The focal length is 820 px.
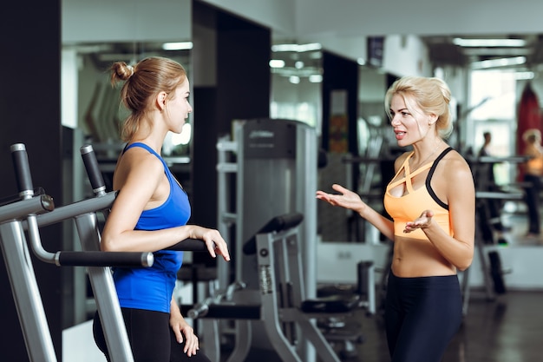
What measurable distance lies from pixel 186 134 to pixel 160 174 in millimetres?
4017

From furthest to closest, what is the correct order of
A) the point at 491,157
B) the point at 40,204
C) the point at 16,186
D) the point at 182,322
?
1. the point at 491,157
2. the point at 16,186
3. the point at 182,322
4. the point at 40,204

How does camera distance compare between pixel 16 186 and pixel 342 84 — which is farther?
pixel 342 84

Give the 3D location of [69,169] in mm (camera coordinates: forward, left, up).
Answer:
(4750, 1167, 65)

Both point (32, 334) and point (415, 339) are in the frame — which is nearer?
point (32, 334)

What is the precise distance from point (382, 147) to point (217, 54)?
6.41 feet

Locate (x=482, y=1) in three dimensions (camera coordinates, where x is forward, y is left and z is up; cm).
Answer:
(779, -200, 170)

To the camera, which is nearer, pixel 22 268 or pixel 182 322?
pixel 22 268

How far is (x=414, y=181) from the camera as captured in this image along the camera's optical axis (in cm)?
272

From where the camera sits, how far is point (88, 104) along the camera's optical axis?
4.78 m

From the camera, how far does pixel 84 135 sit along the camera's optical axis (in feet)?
15.7

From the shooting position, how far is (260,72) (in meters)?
7.75

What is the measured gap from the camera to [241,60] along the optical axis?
7.74 metres

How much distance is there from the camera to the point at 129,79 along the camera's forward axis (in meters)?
2.26

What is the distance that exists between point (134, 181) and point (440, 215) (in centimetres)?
107

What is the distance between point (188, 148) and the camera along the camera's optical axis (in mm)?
6016

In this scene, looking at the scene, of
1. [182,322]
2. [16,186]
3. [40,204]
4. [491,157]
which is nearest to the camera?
[40,204]

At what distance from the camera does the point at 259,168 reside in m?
5.15

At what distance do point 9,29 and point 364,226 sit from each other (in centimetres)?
561

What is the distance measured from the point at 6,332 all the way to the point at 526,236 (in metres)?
6.06

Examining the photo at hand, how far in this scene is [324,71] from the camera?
851 cm

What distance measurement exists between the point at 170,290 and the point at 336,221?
6452mm

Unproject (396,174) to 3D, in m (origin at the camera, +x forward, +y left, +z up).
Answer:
(2.85, -0.44, 0.02)
